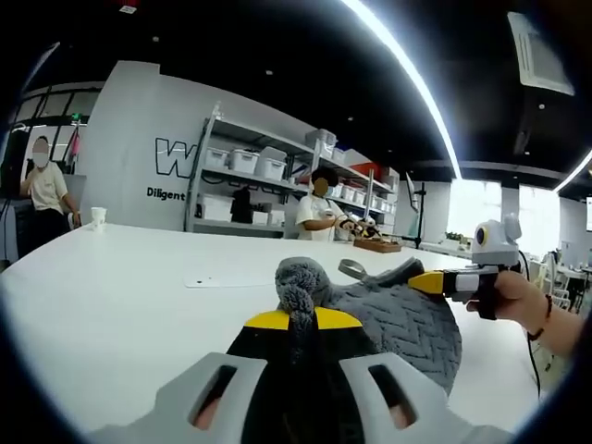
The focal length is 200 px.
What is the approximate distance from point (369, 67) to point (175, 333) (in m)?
2.750

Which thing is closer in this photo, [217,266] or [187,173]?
[217,266]

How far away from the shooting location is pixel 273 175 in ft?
7.419

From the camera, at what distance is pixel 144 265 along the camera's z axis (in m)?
0.332

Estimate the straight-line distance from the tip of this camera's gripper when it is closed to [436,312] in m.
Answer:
0.154

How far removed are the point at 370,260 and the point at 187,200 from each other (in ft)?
7.492

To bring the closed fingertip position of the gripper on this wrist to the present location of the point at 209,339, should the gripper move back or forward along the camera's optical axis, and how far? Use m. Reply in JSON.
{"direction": "forward", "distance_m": 0.060}

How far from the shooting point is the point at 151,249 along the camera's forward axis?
0.448 metres

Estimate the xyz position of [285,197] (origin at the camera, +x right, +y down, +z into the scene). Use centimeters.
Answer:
(-21.9, -36.9, 305.9)

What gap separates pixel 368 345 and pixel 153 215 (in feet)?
8.651

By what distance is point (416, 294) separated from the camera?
181 mm

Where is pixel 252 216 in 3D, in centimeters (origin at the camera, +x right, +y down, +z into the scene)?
(-61.2, -5.4, 249.4)

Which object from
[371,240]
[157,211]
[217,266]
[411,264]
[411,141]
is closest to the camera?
[411,264]

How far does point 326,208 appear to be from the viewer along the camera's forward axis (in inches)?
66.60

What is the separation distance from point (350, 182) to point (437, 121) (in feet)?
7.277

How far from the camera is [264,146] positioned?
2634 mm

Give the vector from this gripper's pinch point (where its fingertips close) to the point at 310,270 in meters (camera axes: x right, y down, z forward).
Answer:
(0.009, -0.020, -0.006)

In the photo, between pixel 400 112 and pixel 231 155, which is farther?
pixel 400 112

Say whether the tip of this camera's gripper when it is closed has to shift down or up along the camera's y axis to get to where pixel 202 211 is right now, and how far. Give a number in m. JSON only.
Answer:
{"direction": "up", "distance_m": 0.159}

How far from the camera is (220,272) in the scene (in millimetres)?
425

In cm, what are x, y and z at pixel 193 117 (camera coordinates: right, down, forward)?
(-140.3, -138.3, 206.1)

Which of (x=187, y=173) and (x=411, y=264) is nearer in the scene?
(x=411, y=264)

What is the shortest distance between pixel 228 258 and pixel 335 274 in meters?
0.324

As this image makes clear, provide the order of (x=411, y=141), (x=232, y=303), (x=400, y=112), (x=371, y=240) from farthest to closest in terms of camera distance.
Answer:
(x=411, y=141), (x=400, y=112), (x=371, y=240), (x=232, y=303)

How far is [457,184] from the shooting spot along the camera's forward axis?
402.7 cm

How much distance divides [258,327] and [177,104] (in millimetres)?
2854

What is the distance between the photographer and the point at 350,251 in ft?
3.414
